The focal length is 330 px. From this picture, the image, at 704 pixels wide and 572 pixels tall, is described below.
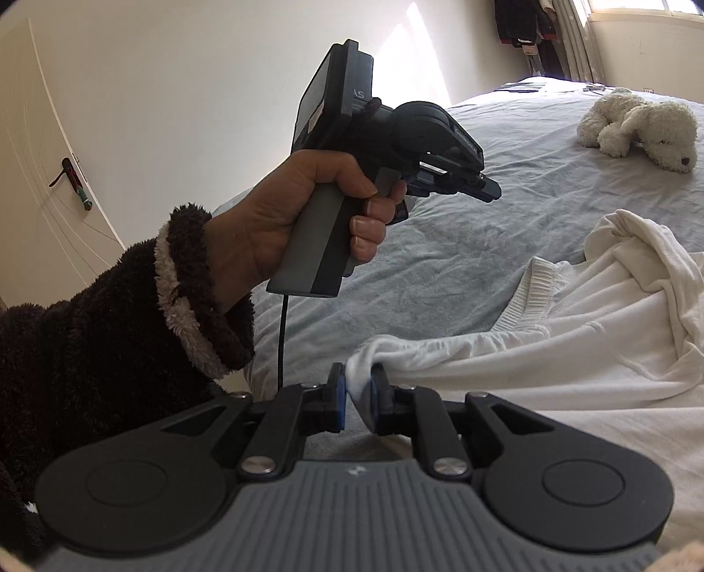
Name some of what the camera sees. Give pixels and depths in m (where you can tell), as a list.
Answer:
- white garment (593, 334): 0.158 m
- grey bed sheet (440, 263): 0.336 m
- door (53, 175)

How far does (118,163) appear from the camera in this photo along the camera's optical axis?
1.100m

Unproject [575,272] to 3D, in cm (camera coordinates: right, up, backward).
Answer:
(19.6, 1.8, -24.3)

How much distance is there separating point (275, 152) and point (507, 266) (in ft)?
4.719

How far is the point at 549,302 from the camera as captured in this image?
22.9 centimetres

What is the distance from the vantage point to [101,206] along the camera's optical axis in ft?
3.697

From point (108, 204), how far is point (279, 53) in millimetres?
1075

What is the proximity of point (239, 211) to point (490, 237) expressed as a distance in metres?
0.270

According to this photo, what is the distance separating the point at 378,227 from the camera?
187 mm

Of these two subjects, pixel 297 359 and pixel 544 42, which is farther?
pixel 544 42

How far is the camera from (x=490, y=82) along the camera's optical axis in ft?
6.041

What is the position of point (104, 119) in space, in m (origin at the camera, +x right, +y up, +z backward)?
(-1.098, 0.763, -0.974)

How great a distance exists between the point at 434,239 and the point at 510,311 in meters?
0.162

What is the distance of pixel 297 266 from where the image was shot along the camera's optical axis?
7.05 inches

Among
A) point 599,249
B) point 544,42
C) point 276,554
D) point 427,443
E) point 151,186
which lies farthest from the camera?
point 544,42

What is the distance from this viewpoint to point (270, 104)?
4.440 ft

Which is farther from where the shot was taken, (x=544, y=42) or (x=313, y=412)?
(x=544, y=42)

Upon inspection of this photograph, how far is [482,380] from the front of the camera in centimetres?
17.1
